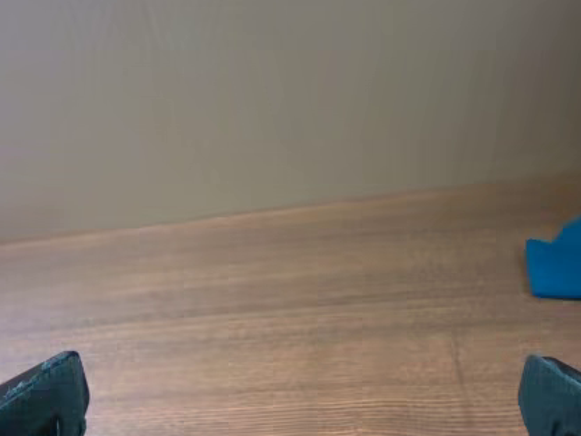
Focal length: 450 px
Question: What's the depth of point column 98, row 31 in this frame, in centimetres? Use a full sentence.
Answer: Point column 98, row 31 lies at roughly 55.4 centimetres from the camera.

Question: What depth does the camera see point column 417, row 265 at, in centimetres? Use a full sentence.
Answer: The estimated depth of point column 417, row 265 from the camera is 45.7 centimetres.

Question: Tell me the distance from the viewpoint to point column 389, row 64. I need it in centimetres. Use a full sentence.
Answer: The estimated depth of point column 389, row 64 from the camera is 54.2 centimetres.

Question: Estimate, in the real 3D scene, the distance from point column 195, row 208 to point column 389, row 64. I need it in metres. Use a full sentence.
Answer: The Euclidean distance from point column 195, row 208 to point column 389, row 64 measures 0.330 metres.

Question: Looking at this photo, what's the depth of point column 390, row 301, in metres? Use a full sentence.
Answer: Seen from the camera, point column 390, row 301 lies at a depth of 0.414 metres.

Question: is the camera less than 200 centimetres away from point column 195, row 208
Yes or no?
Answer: Yes.

